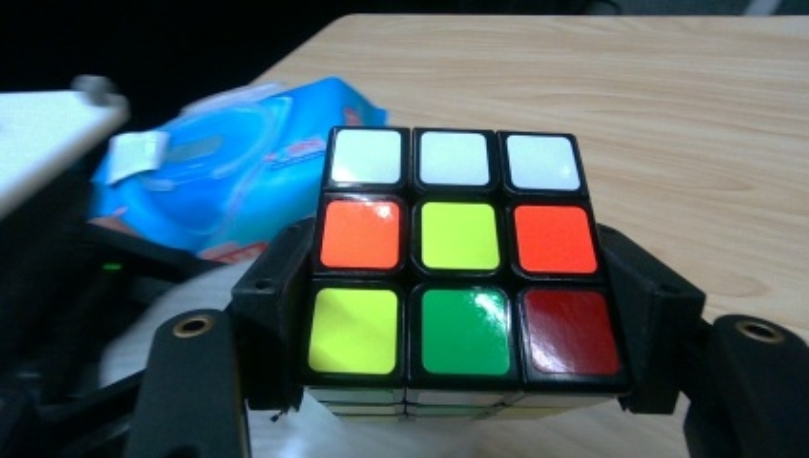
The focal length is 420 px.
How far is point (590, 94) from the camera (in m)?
0.312
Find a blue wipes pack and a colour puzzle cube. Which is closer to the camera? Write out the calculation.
Blue wipes pack: pixel (207, 182), depth ≈ 25.9 cm
Colour puzzle cube: pixel (462, 321), depth ≈ 7.7 cm
Compare the depths: 7.7 < 25.9
Answer: colour puzzle cube
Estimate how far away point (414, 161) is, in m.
0.095
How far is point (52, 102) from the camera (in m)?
0.097
